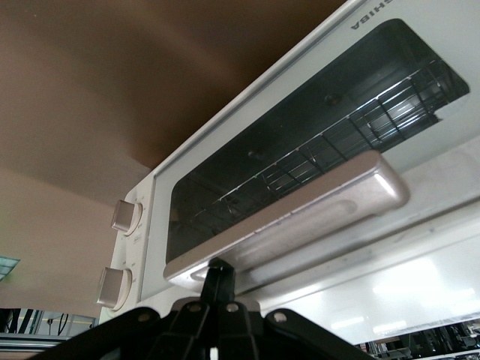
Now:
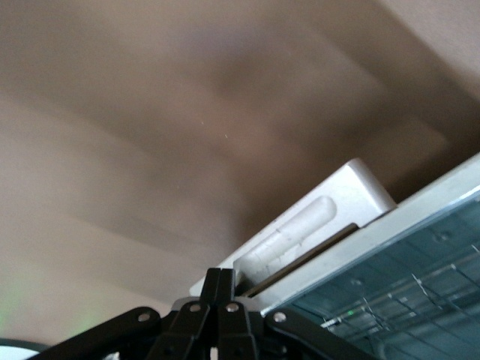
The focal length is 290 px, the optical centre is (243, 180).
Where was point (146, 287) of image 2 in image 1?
[30, 166]
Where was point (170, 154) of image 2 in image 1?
out of view
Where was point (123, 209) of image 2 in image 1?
out of view
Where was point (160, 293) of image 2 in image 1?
[49, 174]
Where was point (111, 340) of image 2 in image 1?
on the gripper
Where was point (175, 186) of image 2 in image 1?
[28, 12]
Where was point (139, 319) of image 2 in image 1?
on the gripper
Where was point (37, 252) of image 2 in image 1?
out of view
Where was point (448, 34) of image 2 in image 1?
out of view
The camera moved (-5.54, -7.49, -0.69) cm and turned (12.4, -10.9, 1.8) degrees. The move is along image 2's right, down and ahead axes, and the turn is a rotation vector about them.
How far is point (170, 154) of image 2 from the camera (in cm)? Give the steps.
Same point in image 1: out of view, so can't triangulate
Estimated depth ≈ 24.9 cm
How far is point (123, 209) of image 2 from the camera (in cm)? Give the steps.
Same point in image 1: out of view, so can't triangulate
Estimated depth ≈ 29.1 cm
